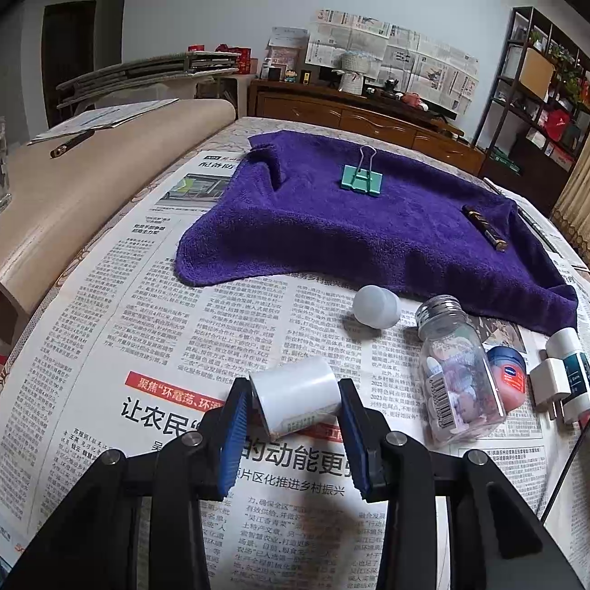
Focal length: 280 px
Question: With two side-by-side cameras at this spot, which would have the bigger pixel offset between views: the green binder clip or the white roll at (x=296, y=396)?
1: the green binder clip 2: the white roll
Answer: 2

Question: Does `assert z(the green binder clip) <= z(the white roll)` pass, with z the distance along the camera's optical axis?
1: yes 2: no
Answer: 2

